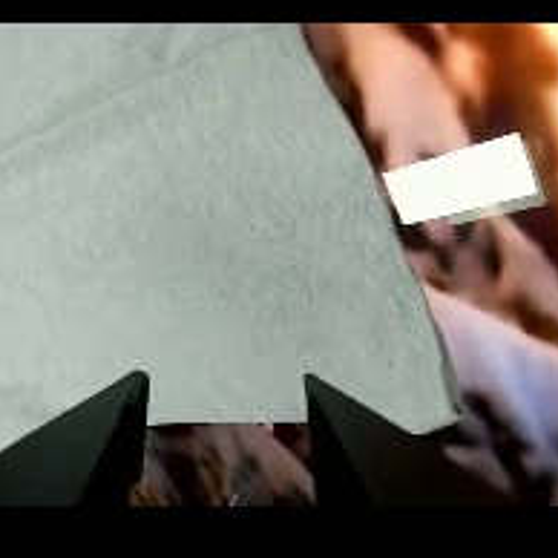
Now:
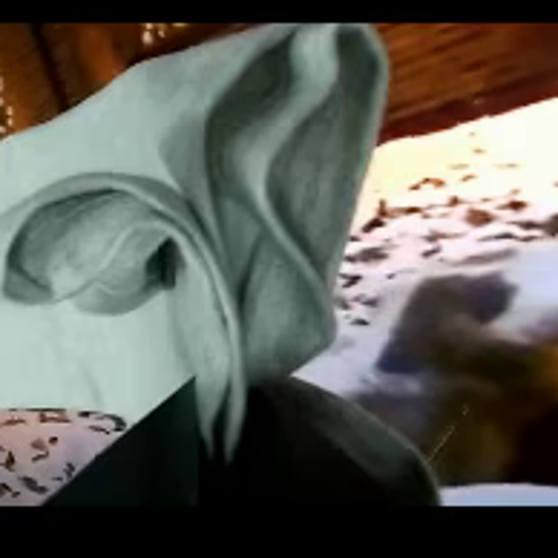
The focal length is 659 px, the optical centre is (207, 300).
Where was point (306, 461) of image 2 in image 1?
on the gripper
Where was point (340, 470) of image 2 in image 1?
on the gripper
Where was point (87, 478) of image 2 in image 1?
on the gripper
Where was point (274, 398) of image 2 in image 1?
on the gripper
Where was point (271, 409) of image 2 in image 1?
on the gripper
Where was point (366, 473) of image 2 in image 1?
on the gripper
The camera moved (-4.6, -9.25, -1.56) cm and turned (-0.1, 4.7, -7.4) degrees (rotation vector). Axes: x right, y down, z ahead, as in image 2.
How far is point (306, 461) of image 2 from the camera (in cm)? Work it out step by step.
In image 1: it moves with the camera, so can't triangulate
Estimated depth ≈ 11.0 cm
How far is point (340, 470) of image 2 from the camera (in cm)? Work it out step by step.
In image 1: it moves with the camera, so can't triangulate
Estimated depth ≈ 10.7 cm
